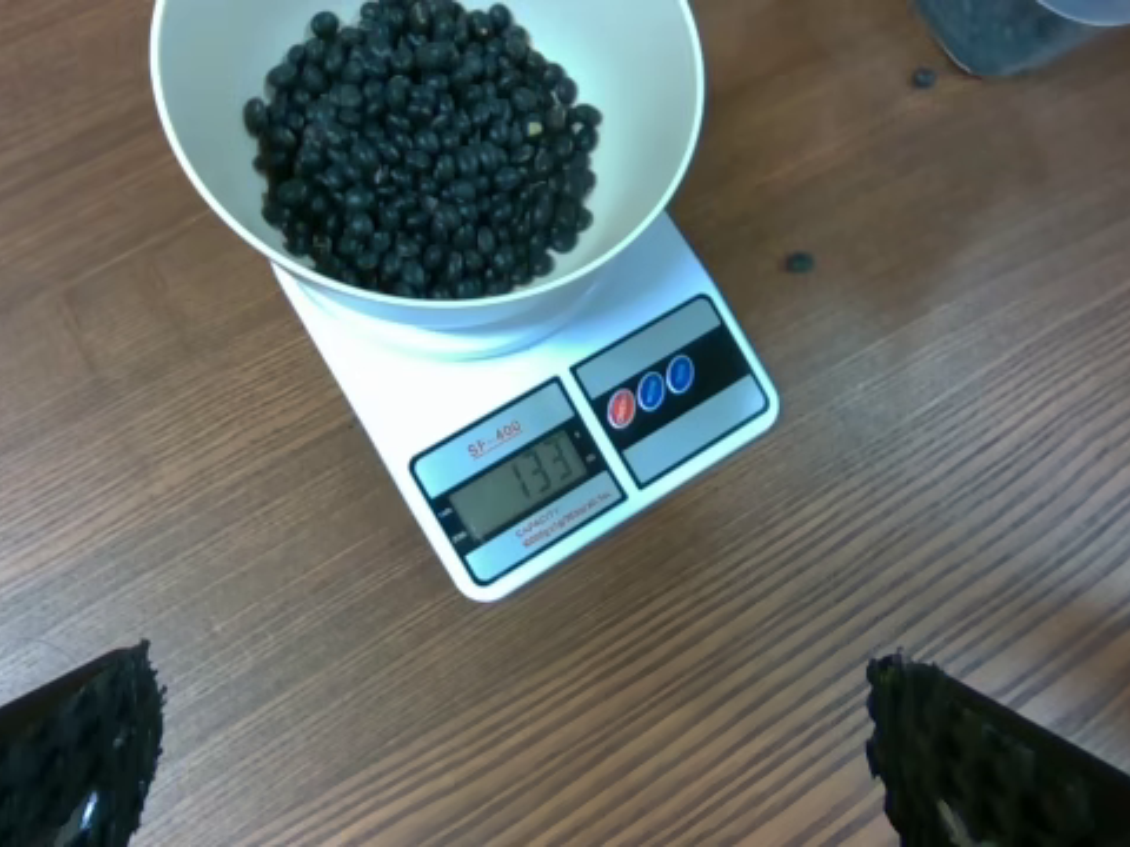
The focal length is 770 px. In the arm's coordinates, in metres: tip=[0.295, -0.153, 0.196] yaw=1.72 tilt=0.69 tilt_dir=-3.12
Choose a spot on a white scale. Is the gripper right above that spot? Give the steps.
White scale: at (537, 436)
Going straight down, the gripper lands at: (474, 632)
Offset right in the image ≈ 0.021 m
Offset up in the image ≈ 0.075 m
Image right, in the arm's axes = (cos(yaw), sin(yaw)) = (cos(1.72), sin(1.72)) = (-0.149, 0.989)
Image up, in the arm's axes = (-sin(yaw), cos(yaw)) = (-0.989, -0.149)
Move = offset right × image right + offset up × image up = 0.021 × (-0.149, 0.989) + 0.075 × (-0.989, -0.149) = (-0.077, 0.010) m
Goal = tip + move = (0.295, -0.153) + (-0.077, 0.010) = (0.218, -0.143) m
Distance to move = √((-0.077)² + 0.010²) = 0.078 m
Lined up (within 0.02 m)? 0.078 ≥ 0.02, so no
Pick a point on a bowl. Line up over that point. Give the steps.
Bowl: at (620, 43)
Going straight down, the gripper lands at: (474, 632)
Offset right in the image ≈ 0.046 m
Offset up in the image ≈ 0.211 m
Image right, in the arm's axes = (cos(yaw), sin(yaw)) = (cos(1.72), sin(1.72)) = (-0.149, 0.989)
Image up, in the arm's axes = (-sin(yaw), cos(yaw)) = (-0.989, -0.149)
Move = offset right × image right + offset up × image up = 0.046 × (-0.149, 0.989) + 0.211 × (-0.989, -0.149) = (-0.216, 0.014) m
Goal = tip + move = (0.295, -0.153) + (-0.216, 0.014) = (0.079, -0.139) m
Distance to move = √((-0.216)² + 0.014²) = 0.216 m
Lined up before the move (within 0.02 m)? 0.216 ≥ 0.02, so no
